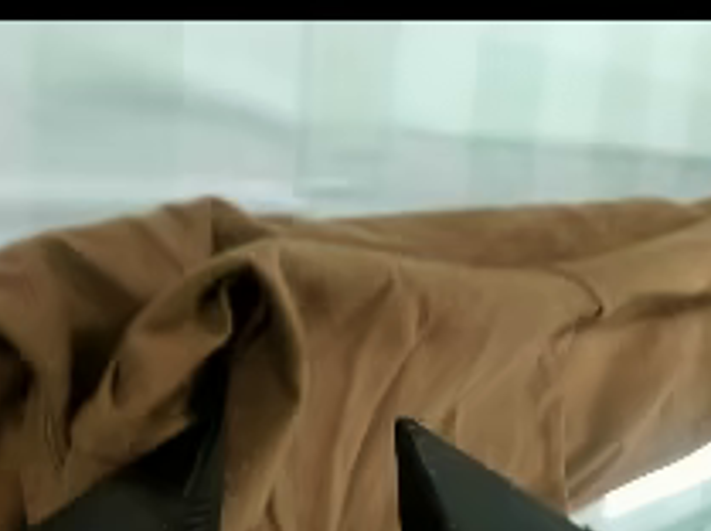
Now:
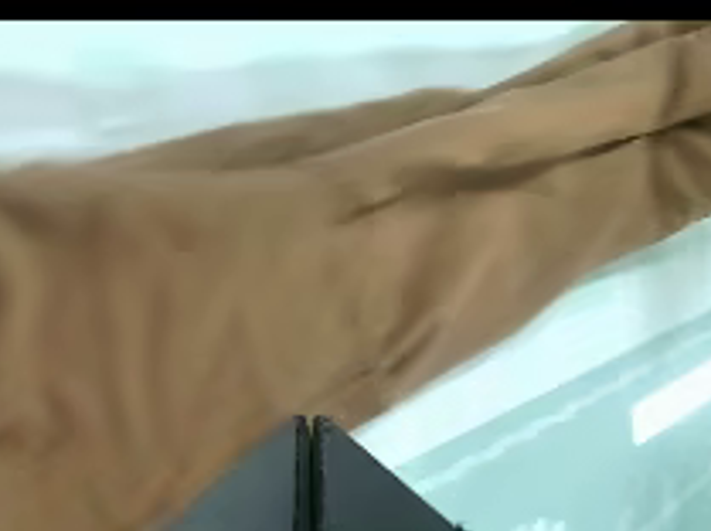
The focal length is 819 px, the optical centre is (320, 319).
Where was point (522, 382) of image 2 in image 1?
[657, 508]
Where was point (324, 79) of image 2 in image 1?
[569, 148]
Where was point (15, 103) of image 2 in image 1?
[274, 119]
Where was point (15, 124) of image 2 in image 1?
[268, 143]
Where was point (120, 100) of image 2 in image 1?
[377, 135]
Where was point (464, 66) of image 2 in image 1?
[693, 157]
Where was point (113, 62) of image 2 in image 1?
[381, 90]
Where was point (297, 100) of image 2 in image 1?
[540, 167]
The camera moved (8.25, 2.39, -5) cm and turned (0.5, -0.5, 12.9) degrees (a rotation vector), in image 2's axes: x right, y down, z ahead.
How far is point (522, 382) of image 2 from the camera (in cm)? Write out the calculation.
In image 1: (657, 508)
Lens distortion: small
Without the rotation = (657, 508) rotated by (-0.5, 0.5, -12.9) degrees = (701, 435)
Shift in x = 701 - 522 = 179 px
Pixels from centre = 701 - 320 = 381 px
Depth = (focal length * move right - pixels from centre * move ahead) / shift = (819 * 8.25 - 381 * (-5)) / 179 = (6756.75 - (-1905)) / 179 = 8661.75 / 179 = 48.4 cm
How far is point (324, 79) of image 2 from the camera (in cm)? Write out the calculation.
In image 1: (569, 148)
Lens distortion: small
Without the rotation = (569, 148) rotated by (-0.5, 0.5, -12.9) degrees = (533, 103)
Shift in x = 533 - 324 = 209 px
Pixels from centre = 533 - 320 = 213 px
Depth = (focal length * move right - pixels from centre * move ahead) / shift = (819 * 8.25 - 213 * (-5)) / 209 = (6756.75 - (-1065)) / 209 = 7821.75 / 209 = 37.4 cm
